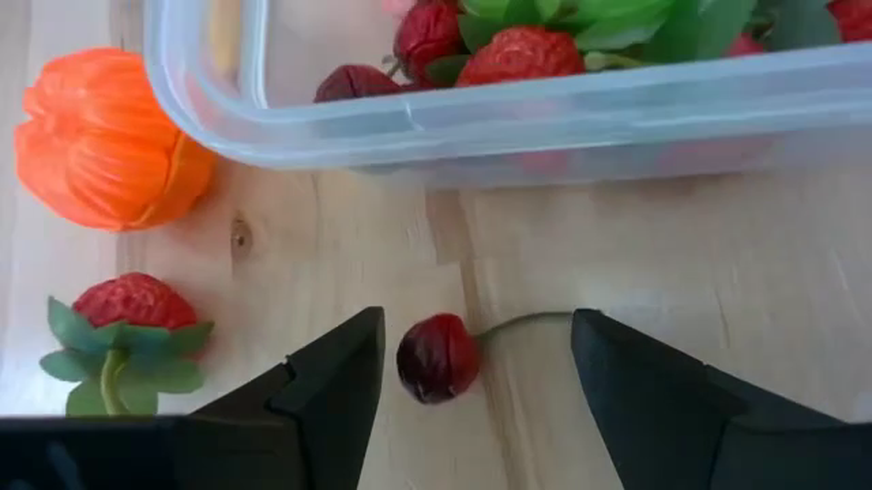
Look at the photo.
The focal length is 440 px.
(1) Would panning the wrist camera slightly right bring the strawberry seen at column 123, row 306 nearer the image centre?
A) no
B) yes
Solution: A)
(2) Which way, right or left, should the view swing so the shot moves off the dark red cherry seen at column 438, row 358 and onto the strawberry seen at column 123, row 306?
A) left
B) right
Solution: A)
